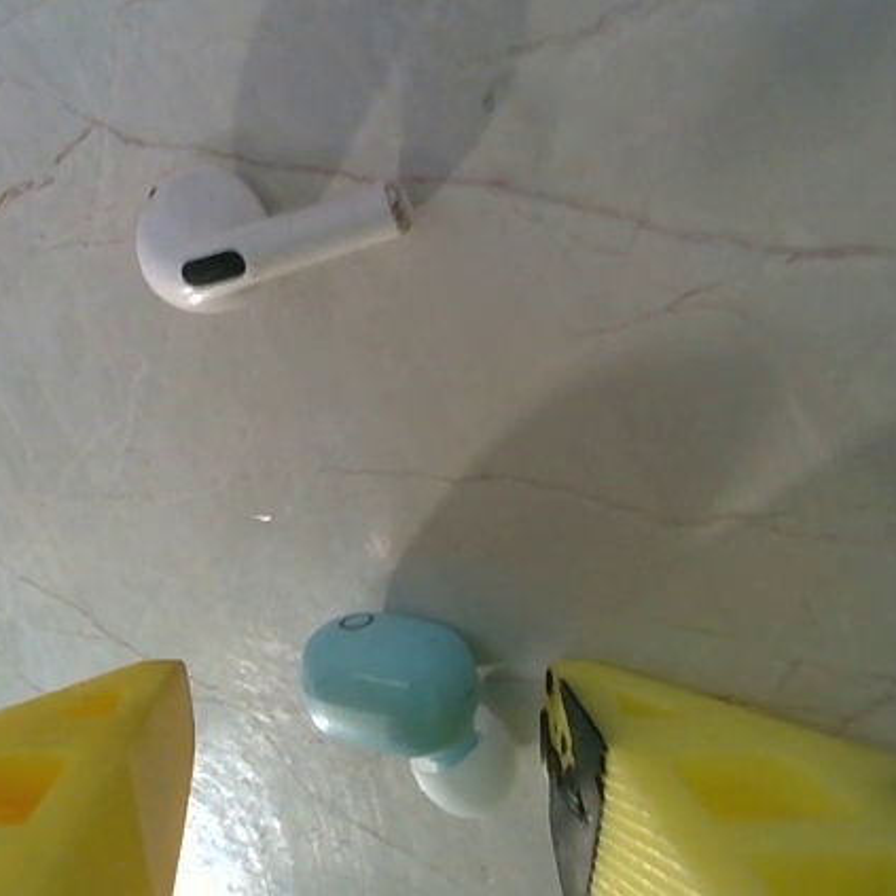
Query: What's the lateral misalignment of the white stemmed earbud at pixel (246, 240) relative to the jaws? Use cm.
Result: Left 1.2cm
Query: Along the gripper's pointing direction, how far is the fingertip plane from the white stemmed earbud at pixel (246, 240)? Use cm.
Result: Around 1.5cm
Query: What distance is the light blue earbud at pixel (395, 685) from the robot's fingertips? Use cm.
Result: Around 0.4cm
